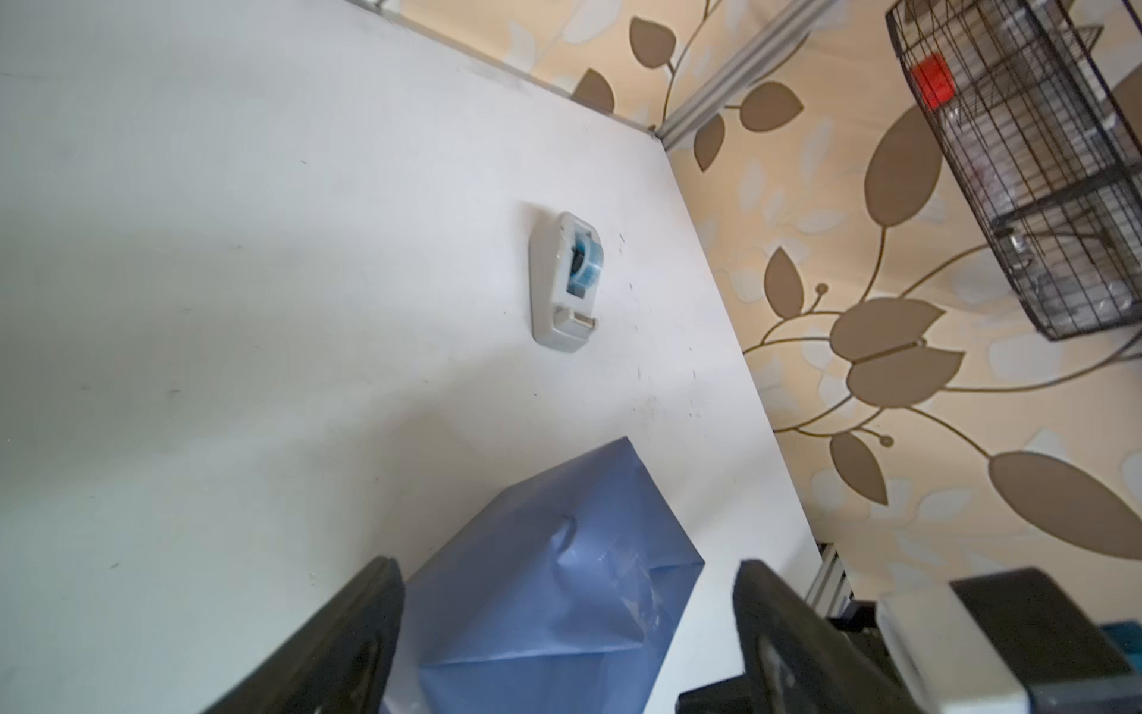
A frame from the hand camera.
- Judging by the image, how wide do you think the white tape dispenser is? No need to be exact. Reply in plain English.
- My estimate is 0.06 m.
